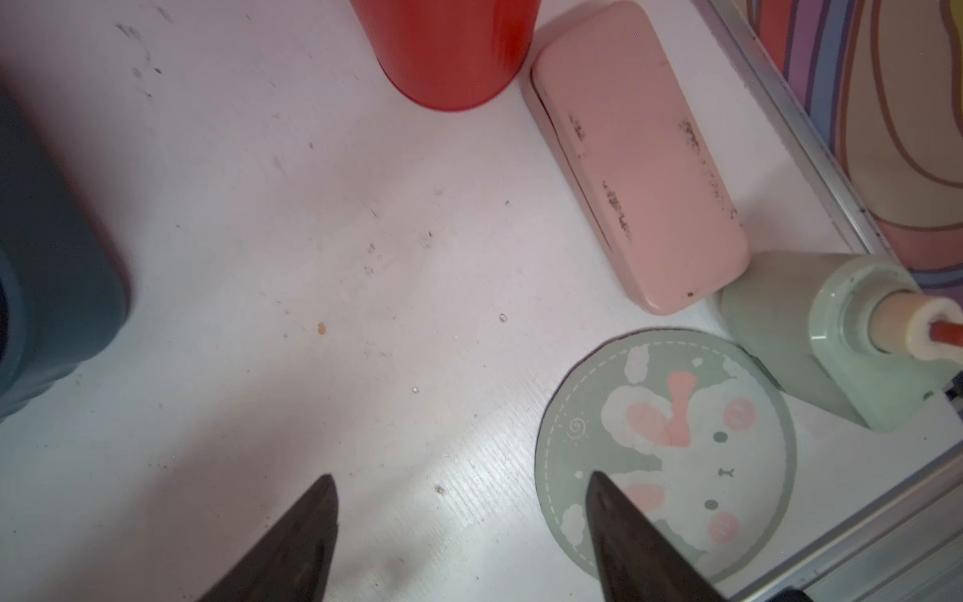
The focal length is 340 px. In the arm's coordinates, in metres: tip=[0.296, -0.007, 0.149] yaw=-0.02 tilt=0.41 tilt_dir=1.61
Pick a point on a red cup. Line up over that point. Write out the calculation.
Red cup: pixel (449, 46)
Going straight down, the gripper lands at: (473, 366)
Offset right in the picture ≈ -0.012 m
Offset up in the picture ≈ 0.163 m
Picture right, in the arm's axes = (cos(yaw), sin(yaw)) = (cos(-0.02), sin(-0.02)) = (1.000, -0.020)
Picture up, in the arm's axes = (-sin(yaw), cos(yaw)) = (0.020, 1.000)
Move = offset right · picture right + offset up · picture up = -0.012 · (1.000, -0.020) + 0.163 · (0.020, 1.000) = (-0.009, 0.163) m
Goal = tip + move = (0.296, -0.007) + (-0.009, 0.163) = (0.287, 0.156) m
Length of the move = √((-0.009)² + 0.163²) = 0.163 m
Lined up before moving (within 0.02 m)? 0.163 ≥ 0.02, so no
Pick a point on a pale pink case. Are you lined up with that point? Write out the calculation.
Pale pink case: pixel (657, 203)
Going straight down, the gripper lands at: (473, 366)
Offset right in the picture ≈ 0.108 m
Offset up in the picture ≈ 0.098 m
Picture right, in the arm's axes = (cos(yaw), sin(yaw)) = (cos(-0.02), sin(-0.02)) = (1.000, -0.020)
Picture up, in the arm's axes = (-sin(yaw), cos(yaw)) = (0.020, 1.000)
Move = offset right · picture right + offset up · picture up = 0.108 · (1.000, -0.020) + 0.098 · (0.020, 1.000) = (0.110, 0.096) m
Goal = tip + move = (0.296, -0.007) + (0.110, 0.096) = (0.406, 0.089) m
Length of the move = √(0.110² + 0.096²) = 0.146 m
Lined up (within 0.02 m)? 0.146 ≥ 0.02, so no
